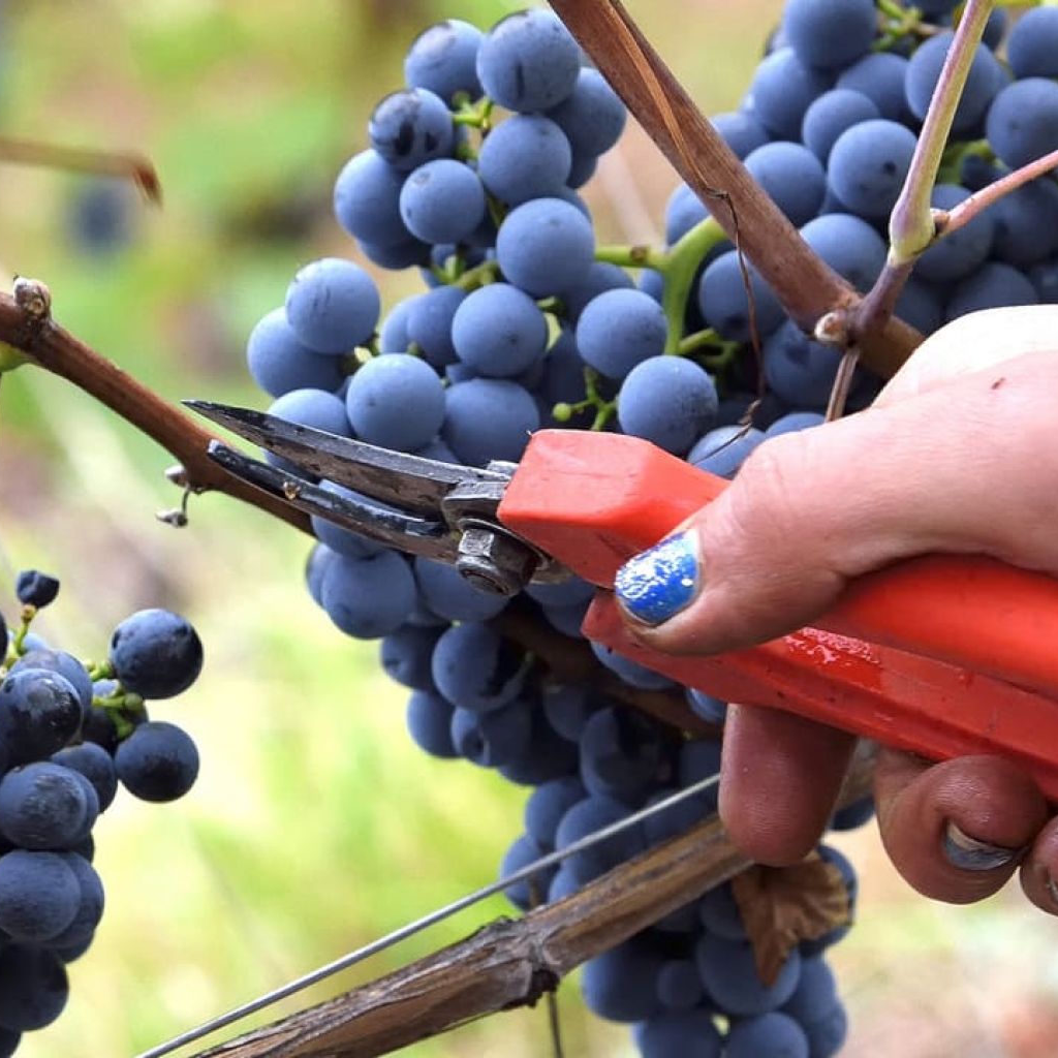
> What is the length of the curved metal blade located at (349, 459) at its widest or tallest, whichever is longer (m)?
roughly 0.051 m
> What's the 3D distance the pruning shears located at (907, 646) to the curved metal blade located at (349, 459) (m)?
roughly 0.086 m
